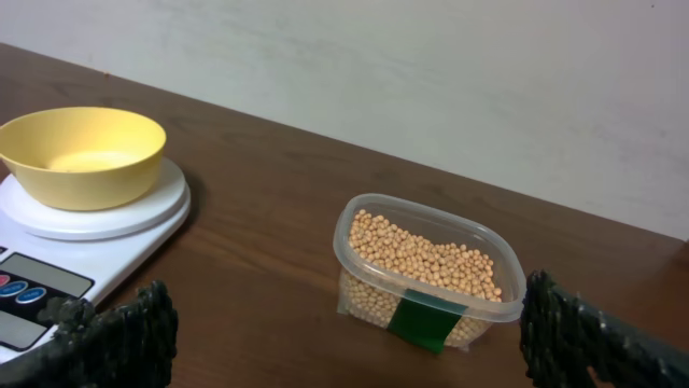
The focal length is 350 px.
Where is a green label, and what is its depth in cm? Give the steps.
Position in the image: (422, 323)
Endpoints: (398, 304), (450, 330)
Span in pixels = √((450 - 398)² + (330 - 304)²) = 58 px
Physical span ≈ 4.6 cm
Depth = focal length · physical span / span in pixels = 350 · 4.6 / 58 = 27.8 cm
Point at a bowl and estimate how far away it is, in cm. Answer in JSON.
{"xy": [80, 152], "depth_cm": 33.1}
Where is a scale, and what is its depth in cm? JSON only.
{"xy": [72, 252], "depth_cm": 26.6}
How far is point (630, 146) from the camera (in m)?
0.540
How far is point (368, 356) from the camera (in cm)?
27.1
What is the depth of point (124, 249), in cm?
27.8
